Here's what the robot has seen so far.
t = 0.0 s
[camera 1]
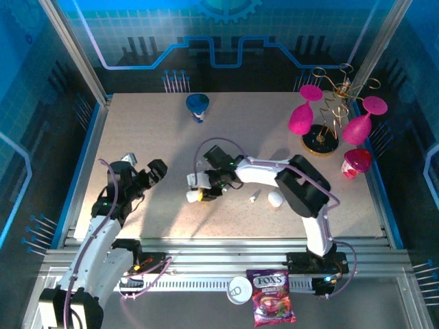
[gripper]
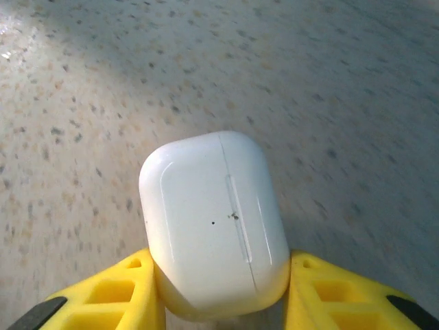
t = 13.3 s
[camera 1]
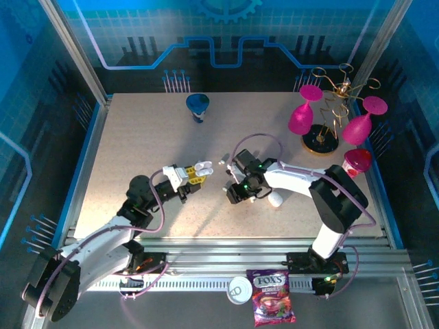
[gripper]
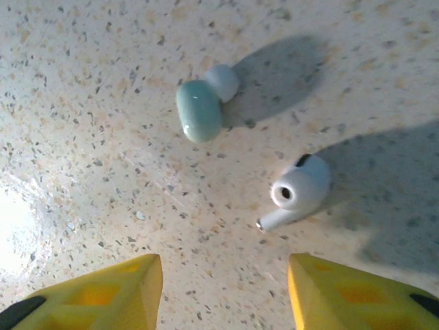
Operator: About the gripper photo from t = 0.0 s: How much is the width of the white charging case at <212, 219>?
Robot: 0.042 m.
